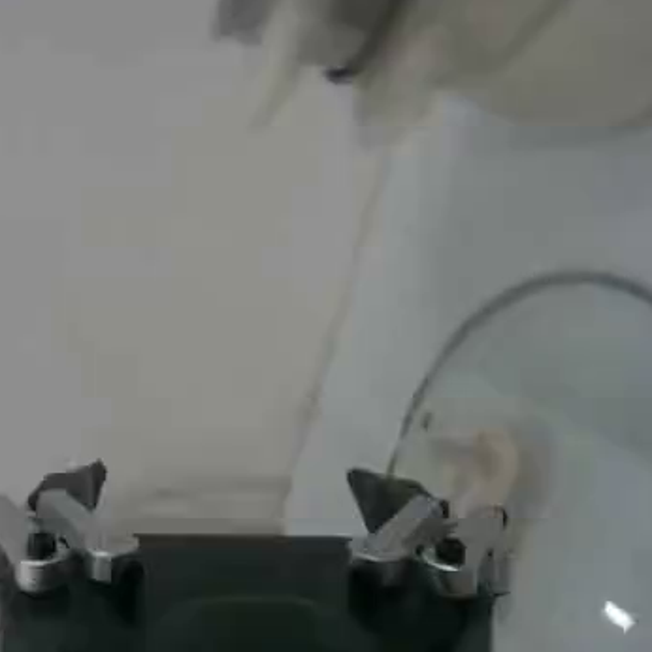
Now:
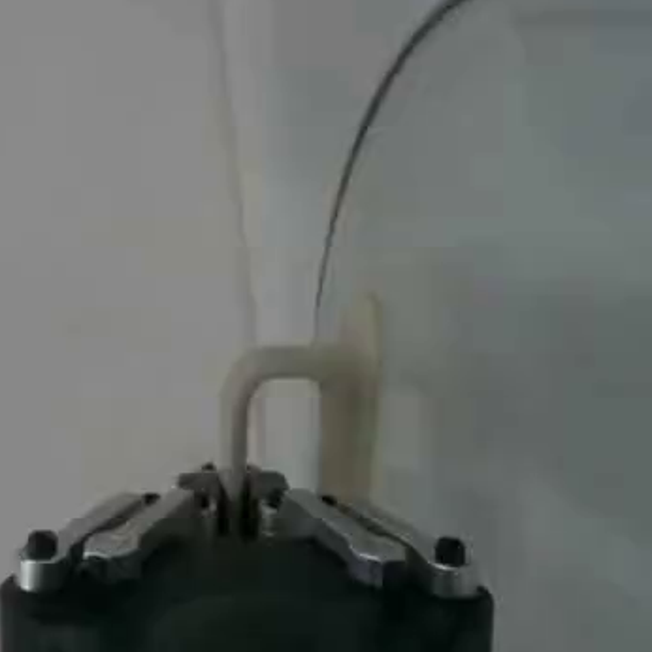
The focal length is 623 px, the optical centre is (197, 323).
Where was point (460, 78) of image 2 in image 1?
[571, 321]
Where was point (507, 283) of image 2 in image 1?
[547, 458]
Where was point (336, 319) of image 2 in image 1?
[401, 406]
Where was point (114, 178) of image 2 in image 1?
[257, 213]
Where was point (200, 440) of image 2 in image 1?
[239, 439]
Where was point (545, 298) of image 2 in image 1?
[567, 480]
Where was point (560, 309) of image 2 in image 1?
[573, 491]
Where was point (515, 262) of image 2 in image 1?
[557, 449]
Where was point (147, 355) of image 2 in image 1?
[226, 359]
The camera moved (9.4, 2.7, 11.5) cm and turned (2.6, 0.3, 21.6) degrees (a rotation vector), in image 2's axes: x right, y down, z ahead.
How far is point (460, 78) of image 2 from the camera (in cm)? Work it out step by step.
In image 1: (571, 321)
Lens distortion: small
Corrected for the turn = (571, 321) rotated by (-2.6, -0.3, -21.6) degrees = (544, 213)
Parallax in y = 213 − 78 = 135 px
Pixels from centre = 213 − 323 = -110 px
Depth = (focal length × move down − pixels from centre × move ahead) ÷ parallax = (623 × 2.7 − (-110) × 11.5) ÷ 135 = (1682.1 − (-1265)) ÷ 135 = 2947.1 ÷ 135 = 21.8 cm
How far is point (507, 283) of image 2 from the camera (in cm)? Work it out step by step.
In image 1: (547, 458)
Lens distortion: small
Corrected for the turn = (547, 458) rotated by (-2.6, -0.3, -21.6) degrees = (575, 348)
Parallax in x = 575 − 507 = 68 px
Pixels from centre = 575 − 197 = 378 px
Depth = (focal length × move right − pixels from centre × move ahead) ÷ parallax = (623 × 9.4 − 378 × 11.5) ÷ 68 = (5856.2 − 4347) ÷ 68 = 1509.2 ÷ 68 = 22.2 cm
